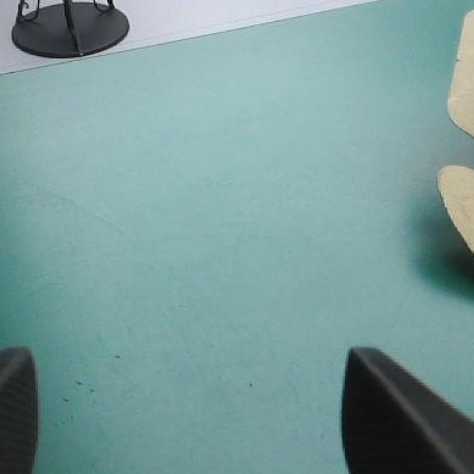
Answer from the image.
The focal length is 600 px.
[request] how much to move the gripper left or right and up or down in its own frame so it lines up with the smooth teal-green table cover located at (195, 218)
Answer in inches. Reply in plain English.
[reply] To line the gripper up with the smooth teal-green table cover located at (195, 218) in its own frame, it should move 0.3 in right and 3.7 in down.
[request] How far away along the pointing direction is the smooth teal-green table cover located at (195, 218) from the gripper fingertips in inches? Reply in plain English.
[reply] Depth-wise, along the approach, the smooth teal-green table cover located at (195, 218) lies in front of the fingers by 14.4 in.
